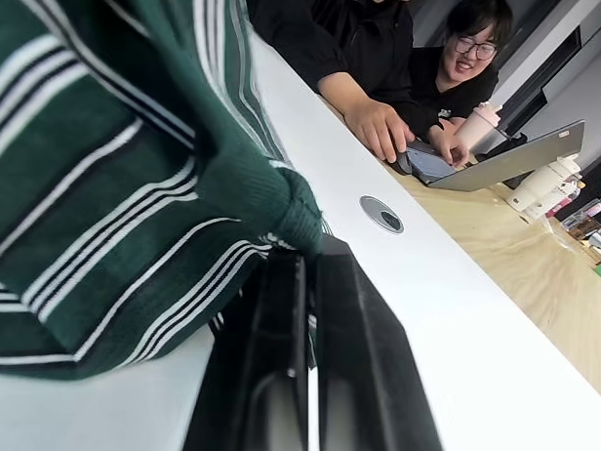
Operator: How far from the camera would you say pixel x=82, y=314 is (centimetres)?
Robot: ~9.5 centimetres
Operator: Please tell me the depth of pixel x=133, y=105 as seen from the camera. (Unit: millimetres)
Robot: ~76 millimetres
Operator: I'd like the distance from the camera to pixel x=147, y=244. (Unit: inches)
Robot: ~3.6 inches
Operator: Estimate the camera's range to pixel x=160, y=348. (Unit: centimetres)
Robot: ~11.4 centimetres
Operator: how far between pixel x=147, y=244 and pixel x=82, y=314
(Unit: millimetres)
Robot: ~33 millimetres
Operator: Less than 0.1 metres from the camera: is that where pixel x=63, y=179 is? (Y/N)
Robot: Y
